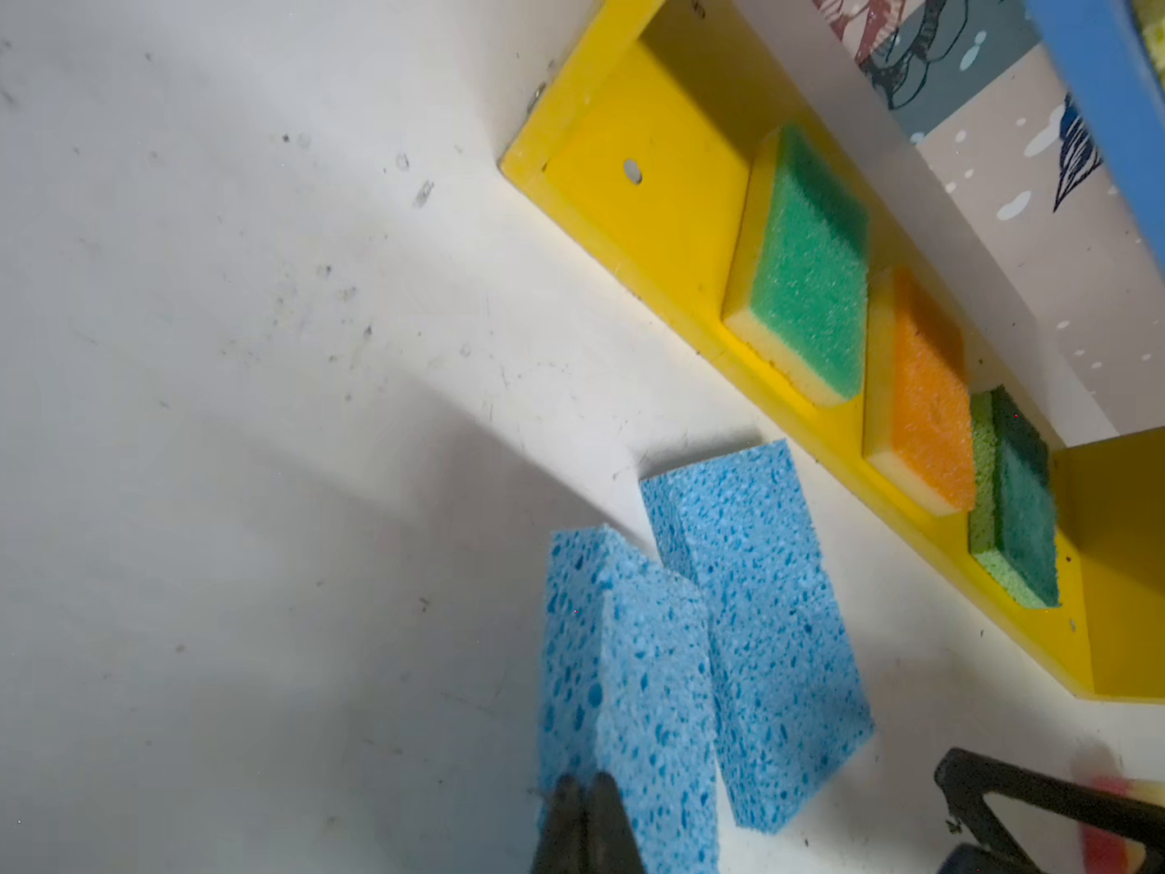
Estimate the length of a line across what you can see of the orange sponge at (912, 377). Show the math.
True size ≈ 12.4 cm
Endpoints: (904, 269), (923, 509)
Size in the image = √((923 − 904)² + (509 − 269)²) = 241 px
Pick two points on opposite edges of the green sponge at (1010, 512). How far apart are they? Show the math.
True size ≈ 12.5 cm
Endpoints: (1005, 392), (1015, 600)
Size in the image = √((1015 − 1005)² + (600 − 392)²) = 208 px
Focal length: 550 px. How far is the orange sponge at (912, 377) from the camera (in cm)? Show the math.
Distance = focal length × true size / size in the image = 550 × 12.4 / 241 = 28.3 cm
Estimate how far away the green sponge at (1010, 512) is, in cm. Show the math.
Distance = focal length × true size / size in the image = 550 × 12.5 / 208 = 33.1 cm
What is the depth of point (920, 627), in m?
0.299
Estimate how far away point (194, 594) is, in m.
0.123
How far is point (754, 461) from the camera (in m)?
0.224
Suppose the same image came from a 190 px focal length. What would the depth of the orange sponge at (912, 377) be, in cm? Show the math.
Distance = focal length × true size / size in the image = 190 × 12.4 / 241 = 9.8 cm
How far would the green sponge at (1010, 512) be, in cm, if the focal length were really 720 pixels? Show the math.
Distance = focal length × true size / size in the image = 720 × 12.5 / 208 = 43.3 cm
